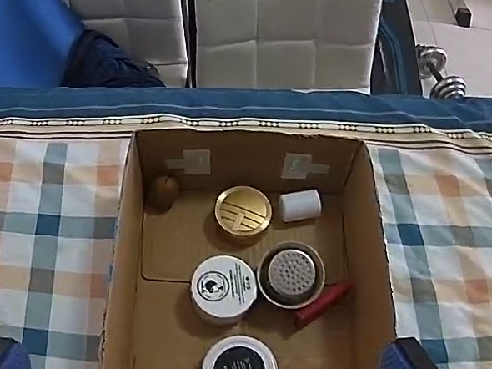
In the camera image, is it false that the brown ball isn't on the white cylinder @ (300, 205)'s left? yes
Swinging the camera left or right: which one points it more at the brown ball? left
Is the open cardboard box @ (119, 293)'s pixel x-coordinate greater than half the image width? no
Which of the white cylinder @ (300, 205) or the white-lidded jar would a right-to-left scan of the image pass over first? the white cylinder
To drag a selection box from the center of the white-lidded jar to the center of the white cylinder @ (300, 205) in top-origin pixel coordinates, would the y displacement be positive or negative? negative
